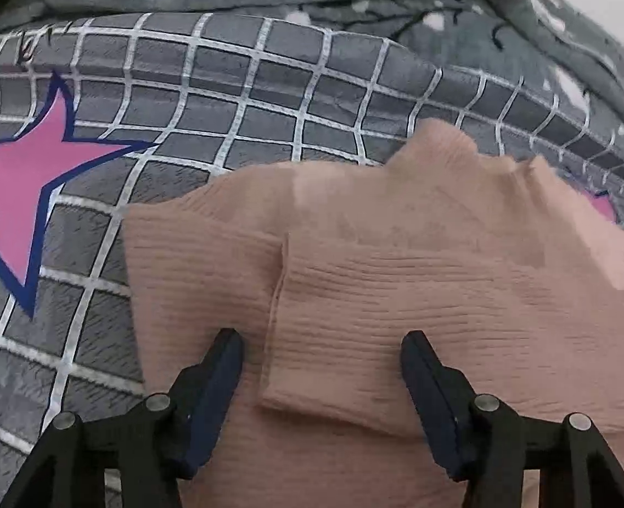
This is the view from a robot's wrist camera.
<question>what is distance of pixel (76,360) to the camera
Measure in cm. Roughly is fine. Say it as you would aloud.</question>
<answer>ten centimetres</answer>
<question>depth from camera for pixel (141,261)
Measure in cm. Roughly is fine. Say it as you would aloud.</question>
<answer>eleven centimetres</answer>
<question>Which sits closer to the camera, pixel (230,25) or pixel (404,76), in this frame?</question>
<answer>pixel (230,25)</answer>
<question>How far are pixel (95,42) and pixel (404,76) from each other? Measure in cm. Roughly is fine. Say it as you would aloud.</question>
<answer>twenty-two centimetres</answer>
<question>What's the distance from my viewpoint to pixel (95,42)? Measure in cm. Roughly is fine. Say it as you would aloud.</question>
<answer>sixteen centimetres</answer>
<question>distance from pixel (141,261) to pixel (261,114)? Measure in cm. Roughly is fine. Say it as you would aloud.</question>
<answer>fifteen centimetres</answer>
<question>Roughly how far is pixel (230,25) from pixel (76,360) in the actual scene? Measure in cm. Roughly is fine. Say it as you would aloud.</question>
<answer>twenty-one centimetres</answer>
